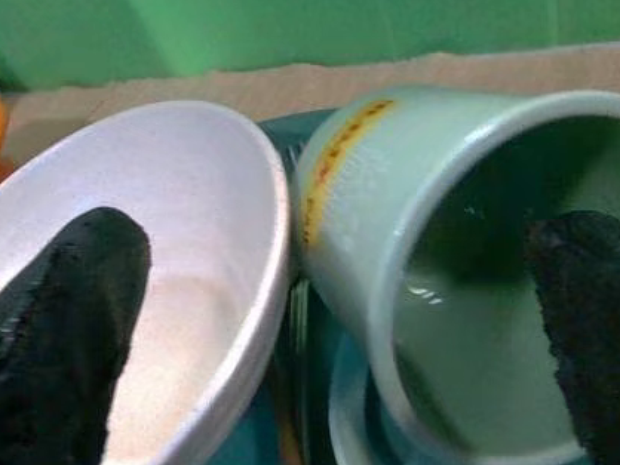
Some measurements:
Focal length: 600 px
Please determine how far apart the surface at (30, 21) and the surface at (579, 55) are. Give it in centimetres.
34.3

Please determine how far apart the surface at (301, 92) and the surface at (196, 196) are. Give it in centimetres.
13.5

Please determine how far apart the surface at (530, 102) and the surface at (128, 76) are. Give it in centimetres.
34.1

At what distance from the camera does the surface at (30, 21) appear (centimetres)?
39.6

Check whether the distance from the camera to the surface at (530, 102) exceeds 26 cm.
Nope

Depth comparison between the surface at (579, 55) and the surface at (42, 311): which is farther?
surface at (579, 55)

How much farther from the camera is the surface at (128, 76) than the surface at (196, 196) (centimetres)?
19.0

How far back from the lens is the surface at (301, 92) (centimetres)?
32.3

